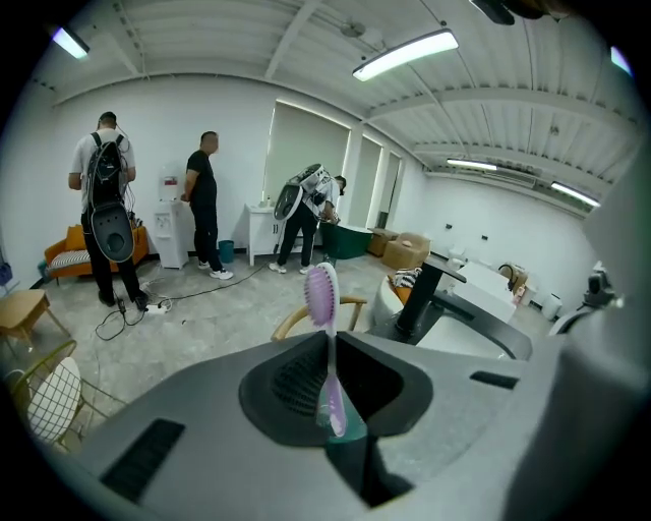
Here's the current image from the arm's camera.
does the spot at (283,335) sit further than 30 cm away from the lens Yes.
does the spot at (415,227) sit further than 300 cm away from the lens Yes.
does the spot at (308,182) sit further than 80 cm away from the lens Yes.
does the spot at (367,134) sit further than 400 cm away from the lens No.
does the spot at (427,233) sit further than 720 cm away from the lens No.
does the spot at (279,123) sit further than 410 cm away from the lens No.
